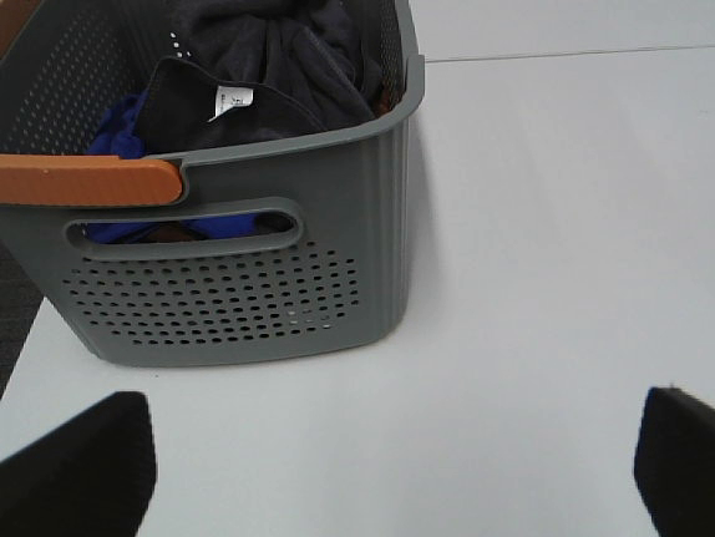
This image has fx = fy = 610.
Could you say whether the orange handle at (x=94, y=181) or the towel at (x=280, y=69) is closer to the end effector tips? The orange handle.
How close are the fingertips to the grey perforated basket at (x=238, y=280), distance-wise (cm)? 25 centimeters.
